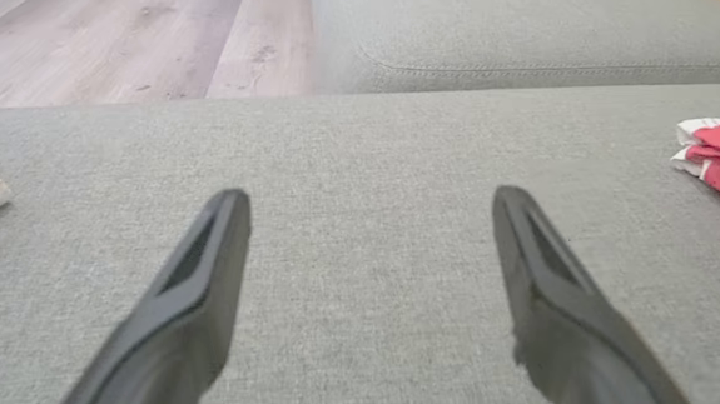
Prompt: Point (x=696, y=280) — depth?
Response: 25.3 cm

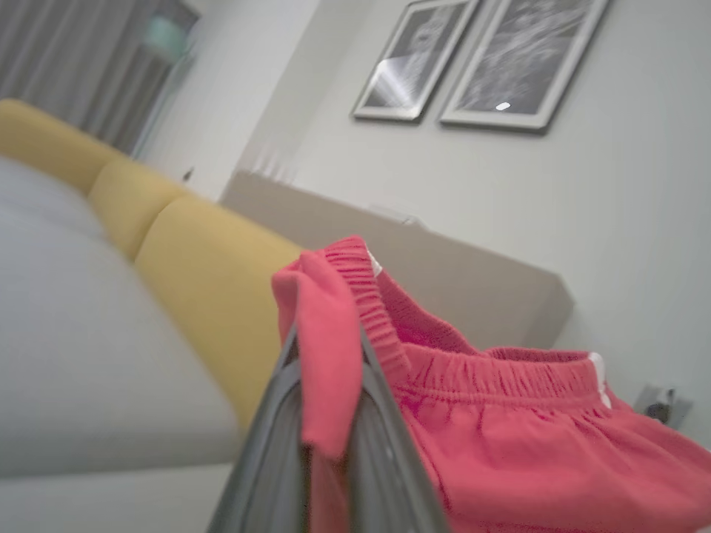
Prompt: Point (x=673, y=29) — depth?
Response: 108.4 cm

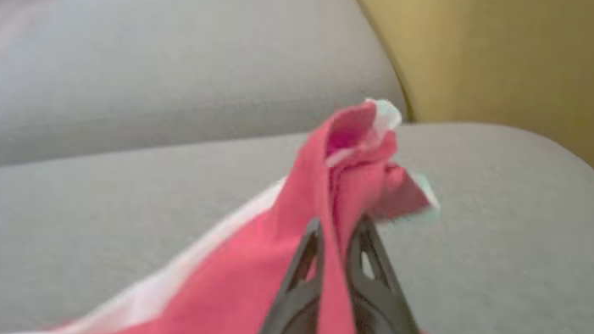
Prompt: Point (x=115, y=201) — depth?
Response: 29.9 cm

